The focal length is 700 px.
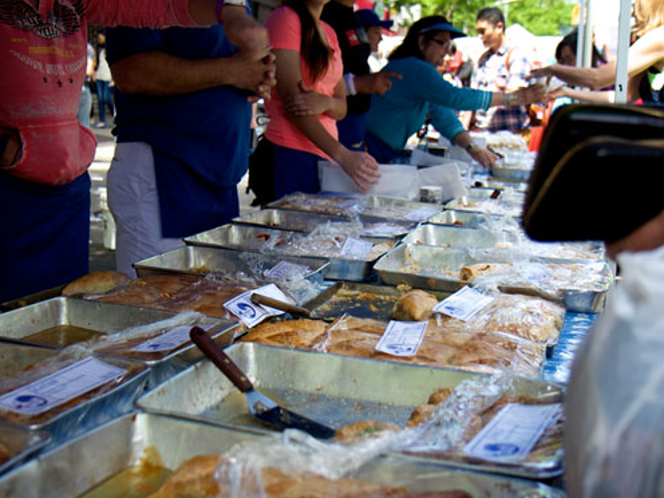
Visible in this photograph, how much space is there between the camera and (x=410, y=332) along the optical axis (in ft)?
5.20

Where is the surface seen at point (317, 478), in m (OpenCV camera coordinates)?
(-0.02, 0.31, 0.96)

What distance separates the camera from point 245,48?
7.75 ft

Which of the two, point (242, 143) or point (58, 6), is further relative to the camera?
point (242, 143)

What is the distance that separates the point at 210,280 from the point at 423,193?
1.65m

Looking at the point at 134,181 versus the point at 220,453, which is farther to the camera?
the point at 134,181

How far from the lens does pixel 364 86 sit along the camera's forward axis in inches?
154

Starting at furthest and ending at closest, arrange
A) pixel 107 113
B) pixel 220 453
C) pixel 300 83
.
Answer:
1. pixel 107 113
2. pixel 300 83
3. pixel 220 453

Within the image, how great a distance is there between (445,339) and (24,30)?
4.84 feet

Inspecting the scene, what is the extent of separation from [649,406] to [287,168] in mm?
2956

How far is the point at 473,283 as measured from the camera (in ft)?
6.59

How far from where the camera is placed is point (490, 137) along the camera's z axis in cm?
620

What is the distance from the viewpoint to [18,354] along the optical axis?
1348mm

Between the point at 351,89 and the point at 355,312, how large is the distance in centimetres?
227

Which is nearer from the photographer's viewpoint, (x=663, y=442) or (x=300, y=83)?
(x=663, y=442)

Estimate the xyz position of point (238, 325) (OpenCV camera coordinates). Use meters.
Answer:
(-0.21, 0.17, 1.56)

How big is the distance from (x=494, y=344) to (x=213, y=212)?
4.91 feet

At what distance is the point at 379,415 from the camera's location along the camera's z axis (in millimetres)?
1306

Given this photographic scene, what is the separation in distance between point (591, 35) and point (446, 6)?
17.2m

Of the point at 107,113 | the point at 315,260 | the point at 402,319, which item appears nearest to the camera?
the point at 402,319

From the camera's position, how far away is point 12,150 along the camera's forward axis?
78.9 inches

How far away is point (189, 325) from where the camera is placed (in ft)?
4.97

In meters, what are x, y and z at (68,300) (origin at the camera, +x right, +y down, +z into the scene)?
(-0.65, 0.13, 1.70)
